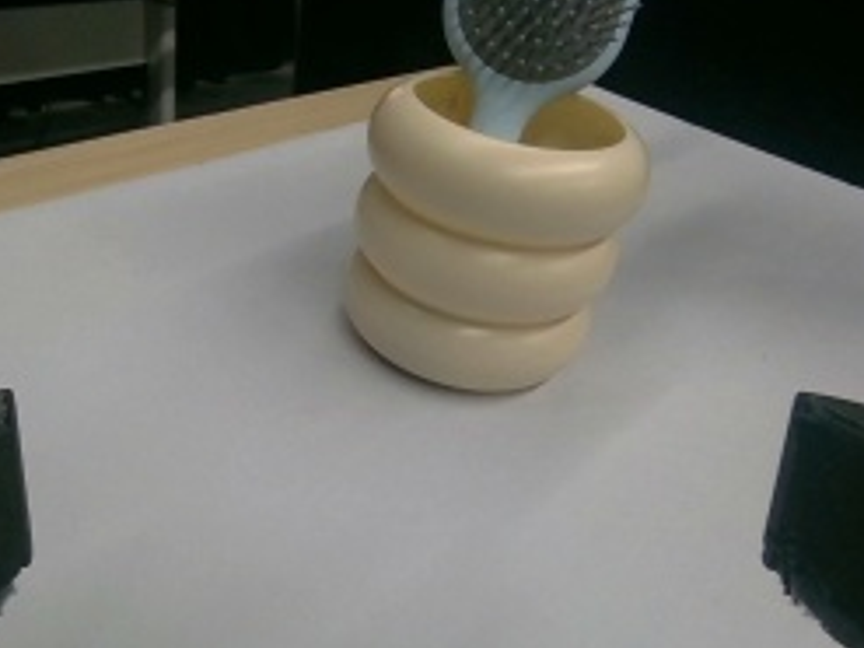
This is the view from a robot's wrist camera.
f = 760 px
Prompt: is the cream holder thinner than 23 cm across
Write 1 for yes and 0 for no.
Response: 1

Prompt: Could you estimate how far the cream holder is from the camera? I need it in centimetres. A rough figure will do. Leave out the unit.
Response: 25

